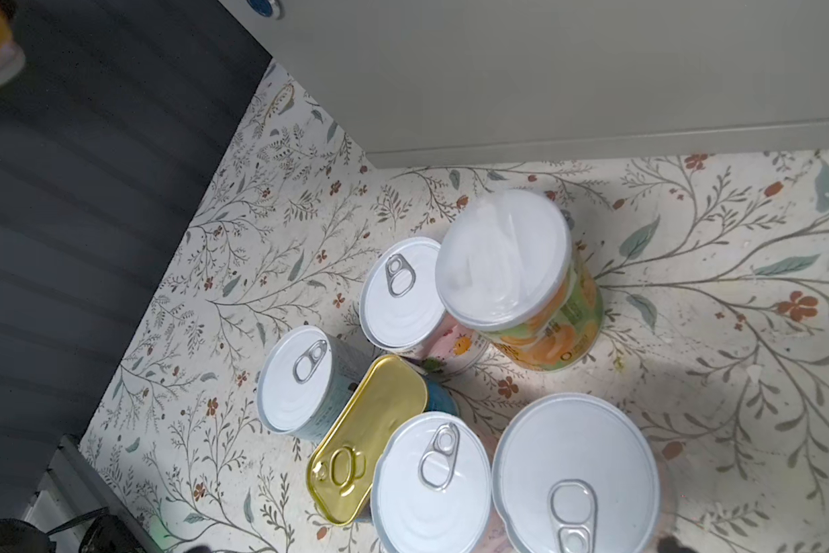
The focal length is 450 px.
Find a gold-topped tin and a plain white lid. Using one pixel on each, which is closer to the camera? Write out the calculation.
Gold-topped tin: at (391, 396), depth ≈ 28.9 cm
Plain white lid: at (507, 245), depth ≈ 23.4 cm
Compare the depths: 23.4 < 28.9
Closer: plain white lid
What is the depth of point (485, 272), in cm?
23.6
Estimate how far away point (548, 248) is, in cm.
22.2
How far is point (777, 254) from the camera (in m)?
0.245
